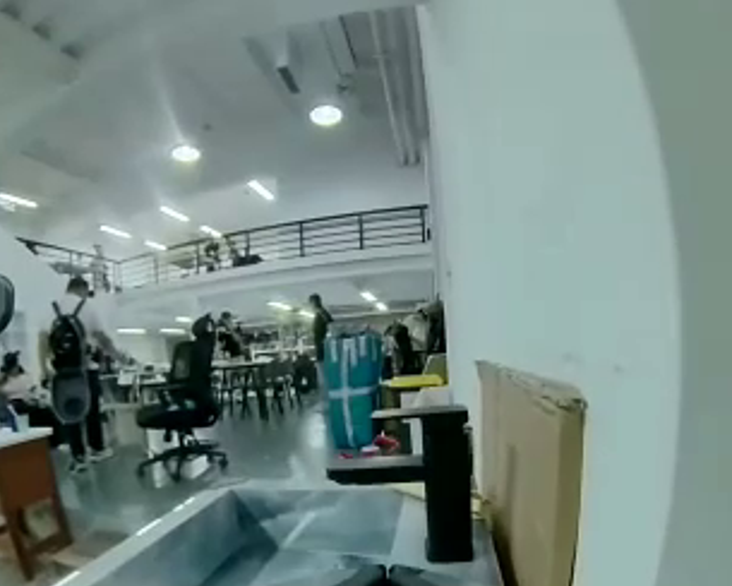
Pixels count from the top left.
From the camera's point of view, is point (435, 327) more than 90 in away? Yes.
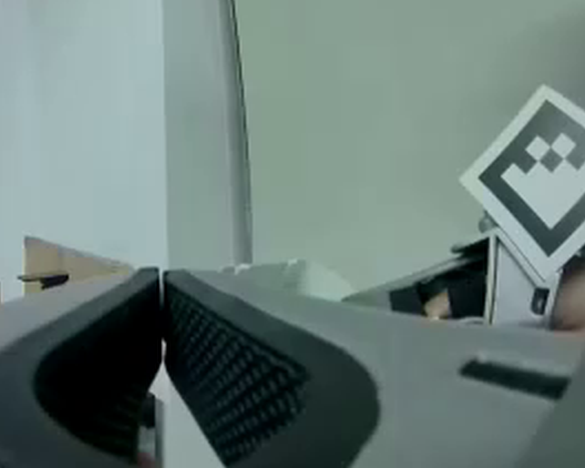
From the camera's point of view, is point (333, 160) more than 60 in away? No.
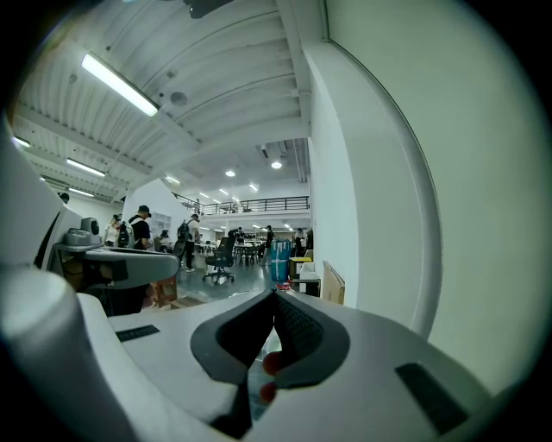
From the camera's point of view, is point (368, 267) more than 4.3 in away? Yes.
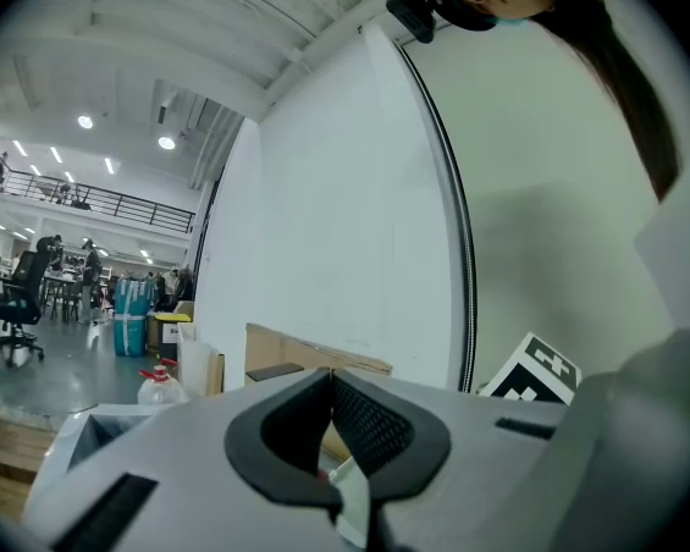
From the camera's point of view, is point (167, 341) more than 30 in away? Yes.
